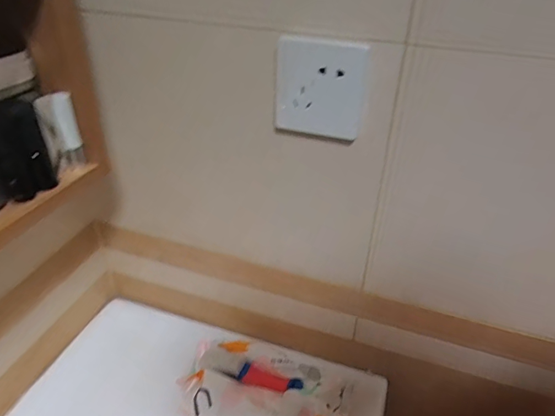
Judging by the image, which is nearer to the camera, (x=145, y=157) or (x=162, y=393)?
(x=145, y=157)

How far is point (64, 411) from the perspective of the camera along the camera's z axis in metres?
0.600

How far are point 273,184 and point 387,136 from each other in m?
0.141

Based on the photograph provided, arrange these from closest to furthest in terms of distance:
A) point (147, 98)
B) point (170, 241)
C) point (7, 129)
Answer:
point (7, 129)
point (147, 98)
point (170, 241)

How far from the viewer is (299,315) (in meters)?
0.594

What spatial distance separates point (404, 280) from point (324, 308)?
0.397 feet

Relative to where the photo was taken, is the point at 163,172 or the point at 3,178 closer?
the point at 3,178

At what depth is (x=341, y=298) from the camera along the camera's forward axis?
21.69 inches

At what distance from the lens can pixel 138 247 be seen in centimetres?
63.4

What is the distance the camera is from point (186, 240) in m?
0.587

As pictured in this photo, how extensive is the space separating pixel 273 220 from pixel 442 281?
0.705ft

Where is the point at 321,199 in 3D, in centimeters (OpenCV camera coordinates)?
(5.0, -1.0, 48.0)

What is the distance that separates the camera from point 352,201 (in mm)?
470

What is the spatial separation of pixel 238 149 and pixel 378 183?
0.158m

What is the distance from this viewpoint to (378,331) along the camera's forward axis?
1.841ft

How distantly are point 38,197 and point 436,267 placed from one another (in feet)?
1.419

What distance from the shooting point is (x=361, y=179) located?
0.449m

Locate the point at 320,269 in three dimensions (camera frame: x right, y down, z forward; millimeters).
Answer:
(55, 77, 534)

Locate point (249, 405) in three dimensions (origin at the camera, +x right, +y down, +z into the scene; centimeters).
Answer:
(-3.5, 25.5, 54.6)

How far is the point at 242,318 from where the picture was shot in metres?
0.641

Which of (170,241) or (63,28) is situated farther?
(170,241)

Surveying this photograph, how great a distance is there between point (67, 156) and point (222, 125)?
0.159 meters

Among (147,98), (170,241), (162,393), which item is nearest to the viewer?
(147,98)
